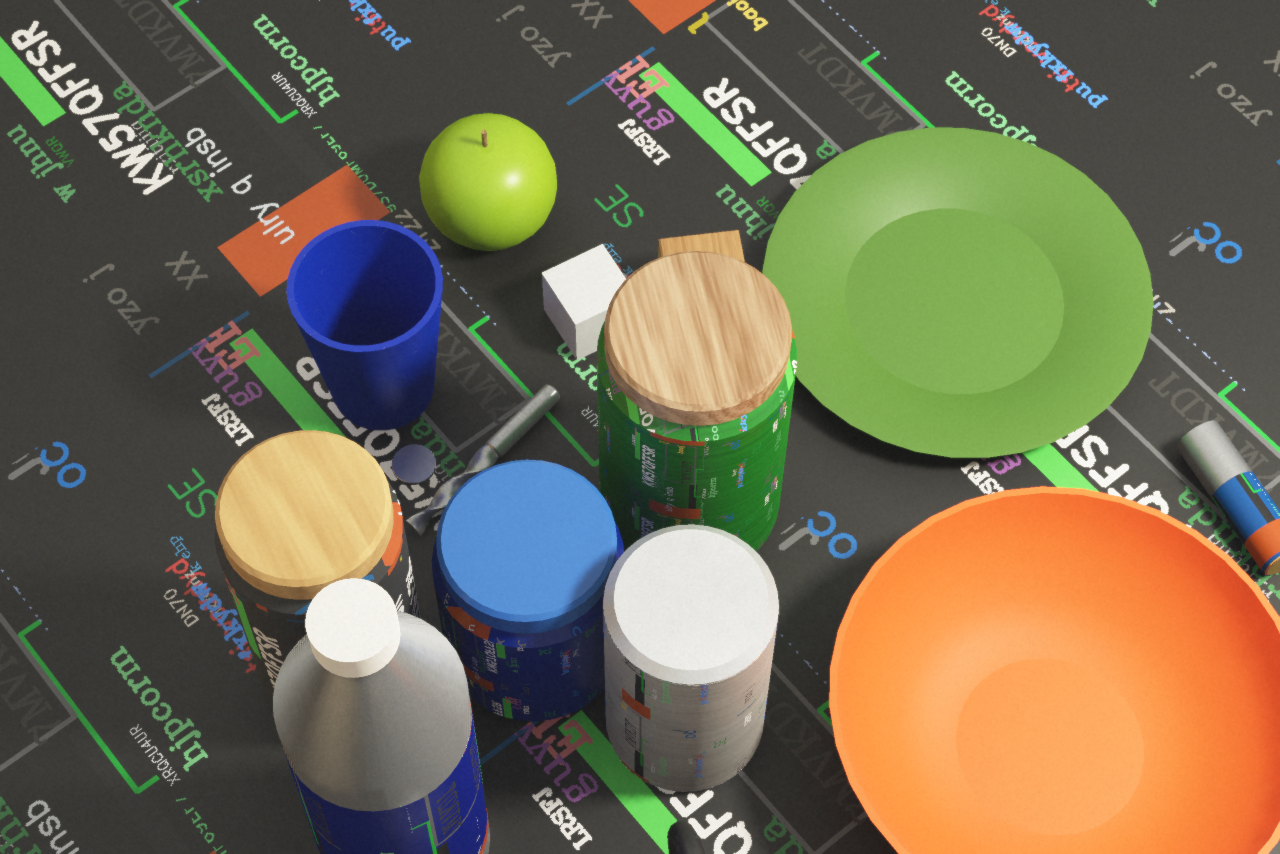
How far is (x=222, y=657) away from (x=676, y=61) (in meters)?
0.372

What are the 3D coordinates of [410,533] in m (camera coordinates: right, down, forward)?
(-0.100, 0.047, 1.034)

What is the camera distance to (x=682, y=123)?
1141 millimetres

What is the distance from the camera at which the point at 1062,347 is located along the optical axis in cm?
107.5

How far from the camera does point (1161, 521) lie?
980 millimetres

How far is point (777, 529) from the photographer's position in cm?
103.6

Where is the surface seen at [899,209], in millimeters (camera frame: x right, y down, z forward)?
(122, -102, 1111)

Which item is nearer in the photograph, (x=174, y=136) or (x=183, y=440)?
(x=183, y=440)

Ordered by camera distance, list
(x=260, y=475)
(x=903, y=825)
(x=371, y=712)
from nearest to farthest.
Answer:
(x=371, y=712), (x=260, y=475), (x=903, y=825)

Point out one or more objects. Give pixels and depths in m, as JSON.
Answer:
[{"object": "can", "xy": [688, 655], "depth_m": 0.874}, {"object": "cup", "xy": [370, 306], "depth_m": 1.053}]

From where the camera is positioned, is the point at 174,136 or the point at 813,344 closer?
the point at 813,344

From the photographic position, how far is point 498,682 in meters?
0.955

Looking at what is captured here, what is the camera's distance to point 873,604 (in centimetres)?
97.3

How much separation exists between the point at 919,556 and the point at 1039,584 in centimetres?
5.9

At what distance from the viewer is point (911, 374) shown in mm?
1069

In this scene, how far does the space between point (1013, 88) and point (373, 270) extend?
33.5 centimetres

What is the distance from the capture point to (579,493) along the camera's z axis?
3.049 ft

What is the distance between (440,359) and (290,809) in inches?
8.71
